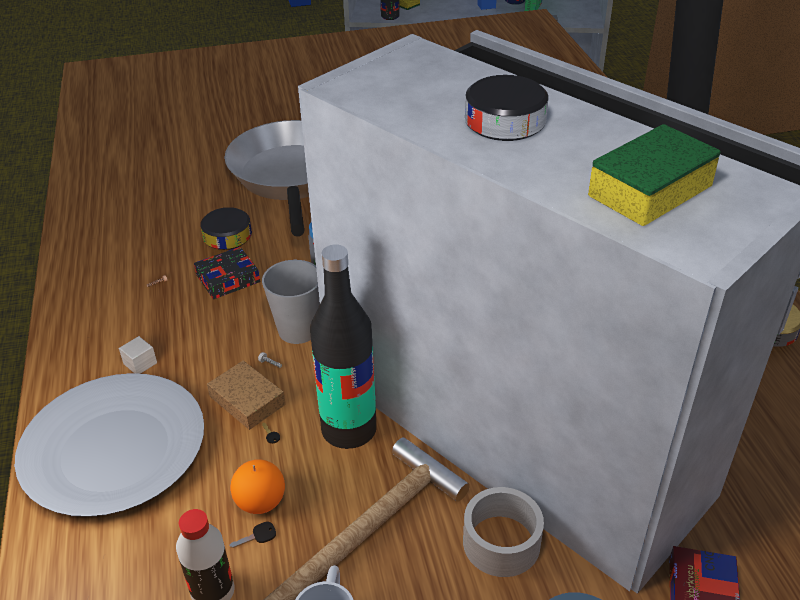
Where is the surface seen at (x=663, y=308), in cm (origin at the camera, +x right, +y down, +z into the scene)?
(22.9, 0.7, 76.8)

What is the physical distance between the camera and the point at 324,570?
102.0cm

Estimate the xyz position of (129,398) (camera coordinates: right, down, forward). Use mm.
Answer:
(-380, 139, 1243)

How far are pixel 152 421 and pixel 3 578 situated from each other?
0.270m

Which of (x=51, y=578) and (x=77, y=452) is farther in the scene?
(x=77, y=452)

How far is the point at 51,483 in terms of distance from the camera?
3.712 ft

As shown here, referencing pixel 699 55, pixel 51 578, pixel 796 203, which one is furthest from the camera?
pixel 699 55

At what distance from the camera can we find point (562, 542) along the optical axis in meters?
1.063

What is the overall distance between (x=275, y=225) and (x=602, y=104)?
0.707 m

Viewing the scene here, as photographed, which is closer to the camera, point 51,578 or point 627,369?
point 627,369

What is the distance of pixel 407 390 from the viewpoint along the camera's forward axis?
1150mm

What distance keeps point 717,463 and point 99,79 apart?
160.5 centimetres

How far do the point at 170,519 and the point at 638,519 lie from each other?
0.563 meters

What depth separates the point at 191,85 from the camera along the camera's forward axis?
78.05 inches

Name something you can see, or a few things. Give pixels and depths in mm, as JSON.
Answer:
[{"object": "box", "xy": [227, 272], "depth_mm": 1426}, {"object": "cup", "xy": [292, 308], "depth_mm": 1277}]

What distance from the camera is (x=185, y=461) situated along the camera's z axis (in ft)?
3.745

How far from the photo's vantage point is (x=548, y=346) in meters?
0.904

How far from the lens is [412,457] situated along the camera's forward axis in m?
1.136
